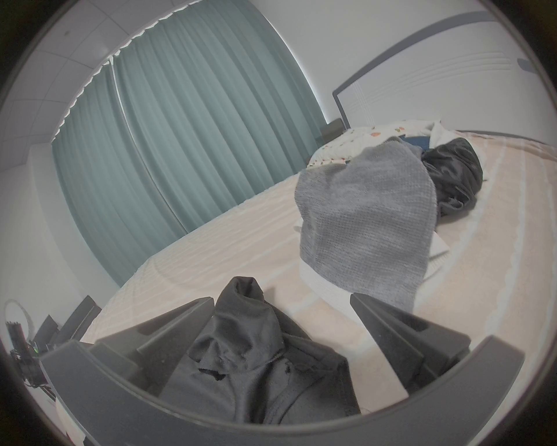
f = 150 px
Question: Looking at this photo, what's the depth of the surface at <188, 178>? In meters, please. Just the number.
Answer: 1.231

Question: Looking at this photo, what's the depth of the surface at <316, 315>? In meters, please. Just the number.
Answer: 0.142

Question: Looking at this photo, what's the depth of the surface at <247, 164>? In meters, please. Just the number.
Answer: 1.279

